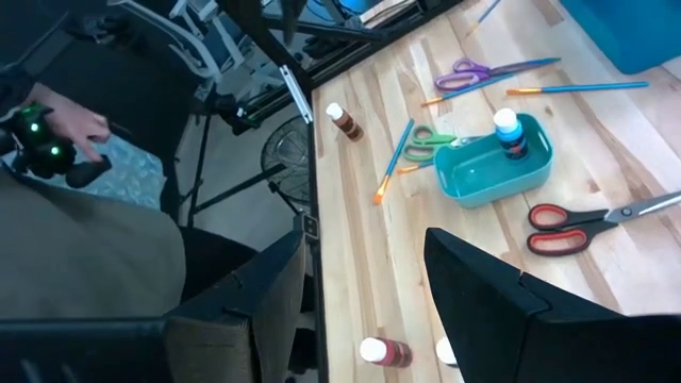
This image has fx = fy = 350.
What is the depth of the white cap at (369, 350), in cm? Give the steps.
True size ≈ 3.3 cm
Endpoints: (360, 350), (386, 350)
Size in pixels = 386 - 360 = 26 px
Distance from the camera = focal length * true size / size in pixels = 350 * 3.3 / 26 = 44.4 cm
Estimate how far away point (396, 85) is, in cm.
75.8
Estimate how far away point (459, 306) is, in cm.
8.4
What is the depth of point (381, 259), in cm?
58.8
